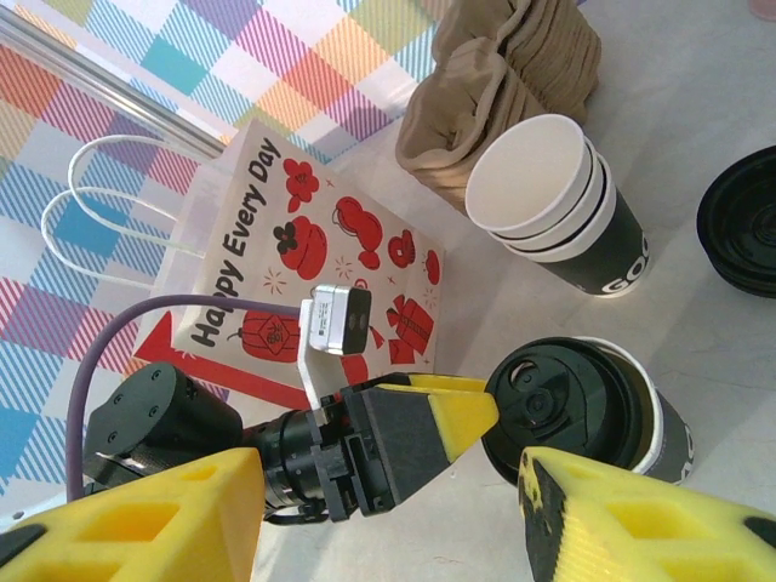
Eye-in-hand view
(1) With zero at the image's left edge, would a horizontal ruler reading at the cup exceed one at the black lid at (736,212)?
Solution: no
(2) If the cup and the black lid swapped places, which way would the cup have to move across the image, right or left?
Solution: right
